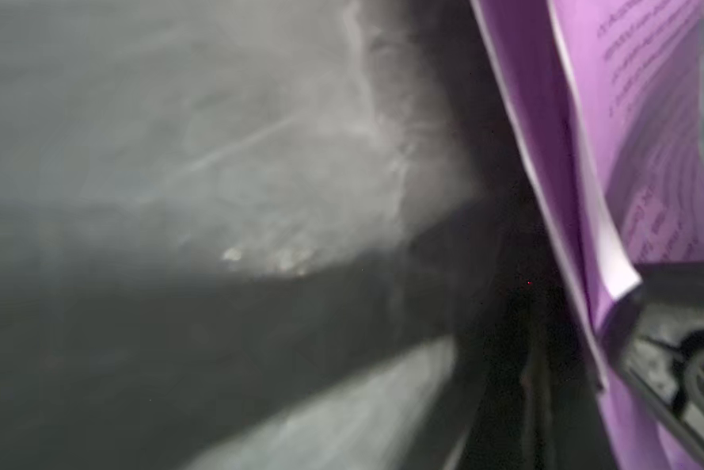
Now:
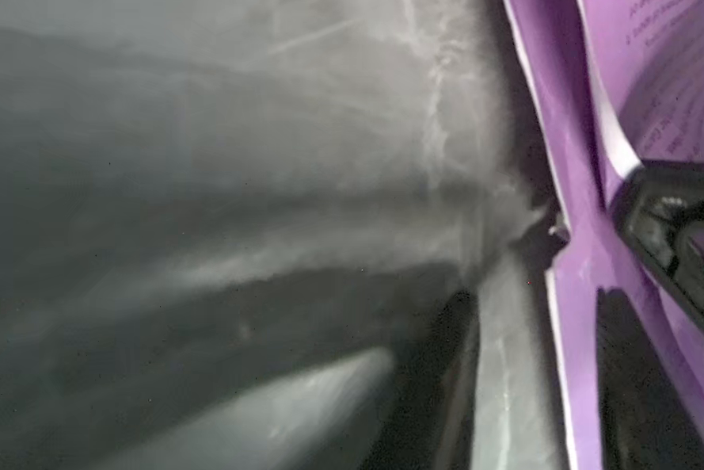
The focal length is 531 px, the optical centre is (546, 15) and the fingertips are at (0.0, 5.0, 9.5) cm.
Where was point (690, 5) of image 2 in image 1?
[669, 54]
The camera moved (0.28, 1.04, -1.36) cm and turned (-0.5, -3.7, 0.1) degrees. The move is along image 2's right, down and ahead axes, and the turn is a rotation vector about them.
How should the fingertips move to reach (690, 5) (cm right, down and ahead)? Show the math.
In image 1: (669, 54)
Lens distortion: small
Without the rotation = (669, 54) rotated by (0.5, 3.7, -0.1) degrees = (706, 50)
Parallax in y = 50 - 5 = 45 px
Pixels from centre = 50 - 15 = 35 px
Depth = (focal length × move down - pixels from centre × move ahead) / parallax = (531 × 1.04 - 35 × (-1.36)) / 45 = (552.24 - (-47.6)) / 45 = 599.84 / 45 = 13.3 cm
Right of the camera = (x - centre x) × depth / focal length = (690 - 546) × 13.3 / 531 = 3.6 cm
Down from the camera = (y - centre y) × depth / focal length = (5 - 15) × 13.3 / 531 = -0.3 cm
From the fingertips = (right, down, depth) - fingertips = (3.6, -0.3, 13.3) - (0.0, 5.0, 9.5) = (3.6, -5.3, 3.8) cm
Between the fingers? no
